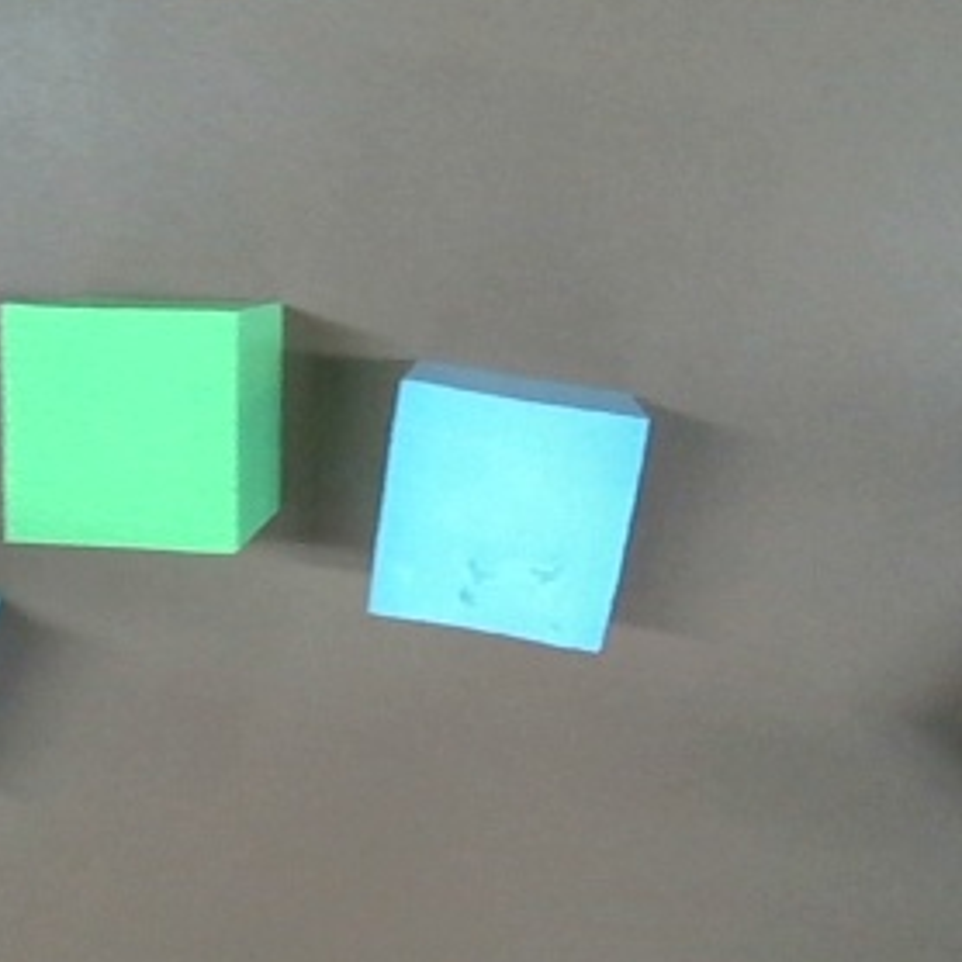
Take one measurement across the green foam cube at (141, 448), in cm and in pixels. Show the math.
Real size ≈ 6.0 cm
Opposite edges: (141, 306), (141, 548)
Size in pixels = 548 - 306 = 242 px
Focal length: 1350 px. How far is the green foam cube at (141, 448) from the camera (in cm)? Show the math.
Distance = focal length × real size / size in pixels = 1350 × 6.0 / 242 = 33.5 cm
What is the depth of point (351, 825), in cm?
41.9
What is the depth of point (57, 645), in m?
0.416
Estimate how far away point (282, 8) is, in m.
0.365
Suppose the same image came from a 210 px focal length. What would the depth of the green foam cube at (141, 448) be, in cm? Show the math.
Distance = focal length × real size / size in pixels = 210 × 6.0 / 242 = 5.2 cm
